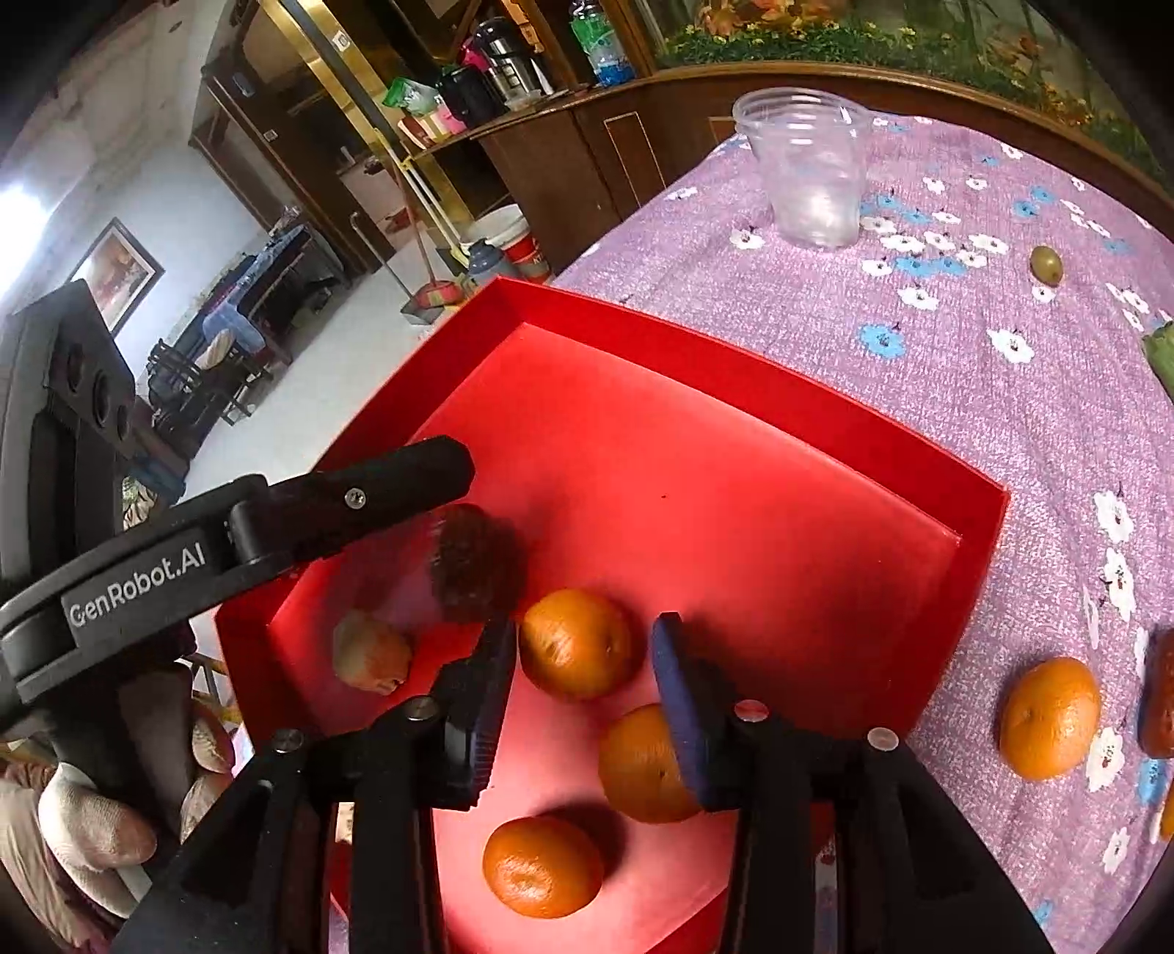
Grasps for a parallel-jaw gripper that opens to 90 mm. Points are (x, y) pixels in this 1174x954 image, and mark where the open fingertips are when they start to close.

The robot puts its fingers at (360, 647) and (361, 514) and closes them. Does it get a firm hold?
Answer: No

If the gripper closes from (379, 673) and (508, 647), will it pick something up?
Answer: No

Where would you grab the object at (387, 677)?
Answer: [[369, 715], [395, 596]]

